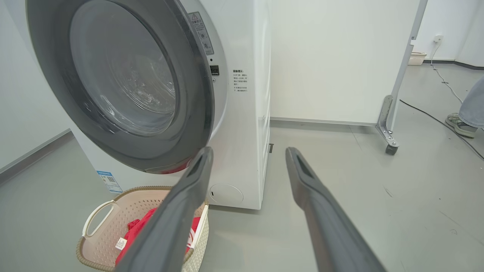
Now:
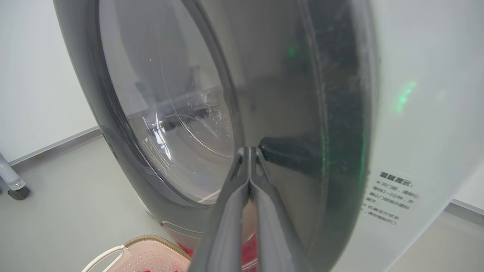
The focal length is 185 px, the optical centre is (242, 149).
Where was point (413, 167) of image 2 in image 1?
[239, 63]
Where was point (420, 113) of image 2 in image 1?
[232, 43]
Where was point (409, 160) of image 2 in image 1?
[237, 61]
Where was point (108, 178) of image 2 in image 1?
[64, 185]
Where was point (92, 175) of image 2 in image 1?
[45, 188]
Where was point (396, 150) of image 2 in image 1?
[232, 59]
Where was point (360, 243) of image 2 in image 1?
[242, 109]
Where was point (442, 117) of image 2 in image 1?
[237, 42]
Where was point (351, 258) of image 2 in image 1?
[243, 120]
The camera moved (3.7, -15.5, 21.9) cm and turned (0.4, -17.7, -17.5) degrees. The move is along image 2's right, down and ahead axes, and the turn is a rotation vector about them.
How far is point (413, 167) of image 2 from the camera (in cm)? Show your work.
Same point in image 1: (239, 63)
Lens distortion: too large to triangulate
Depth by eye ≈ 12.2 cm
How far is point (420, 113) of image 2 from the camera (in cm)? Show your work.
Same point in image 1: (232, 43)
Lens distortion: too large to triangulate
Depth by eye ≈ 10.7 cm
